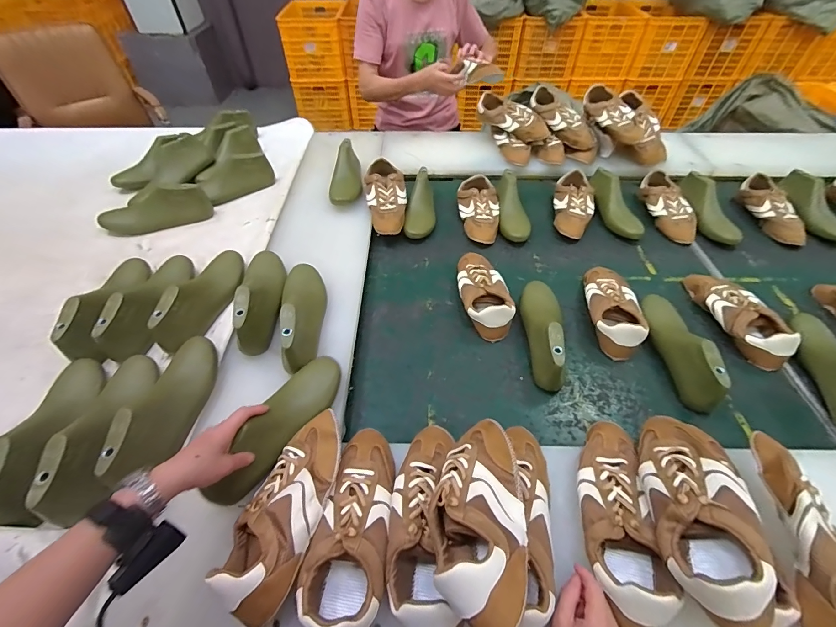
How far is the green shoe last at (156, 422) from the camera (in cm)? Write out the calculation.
Edge pixels: (217, 354), (97, 477)
Real size across the line of sight ≈ 25.9 cm
Size in the image = sqrt((217 - 97)^2 + (477 - 354)^2) = 172 px
Focal length ≈ 370 px
Depth = focal length * real size / size in the image = 370 * 25.9 / 172 = 55.7 cm
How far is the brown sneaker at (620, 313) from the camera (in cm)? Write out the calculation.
Edge pixels: (598, 266), (627, 359)
Real size across the line of sight ≈ 20.4 cm
Size in the image = sqrt((627 - 598)^2 + (359 - 266)^2) = 97 px
Depth = focal length * real size / size in the image = 370 * 20.4 / 97 = 77.8 cm
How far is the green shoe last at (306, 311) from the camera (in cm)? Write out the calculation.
Edge pixels: (311, 266), (290, 374)
Real size across the line of sight ≈ 20.4 cm
Size in the image = sqrt((311 - 290)^2 + (374 - 266)^2) = 110 px
Depth = focal length * real size / size in the image = 370 * 20.4 / 110 = 68.6 cm
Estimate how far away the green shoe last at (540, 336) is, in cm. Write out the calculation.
Edge pixels: (533, 280), (555, 392)
Real size across the line of sight ≈ 22.3 cm
Size in the image = sqrt((555 - 533)^2 + (392 - 280)^2) = 114 px
Depth = focal length * real size / size in the image = 370 * 22.3 / 114 = 72.4 cm
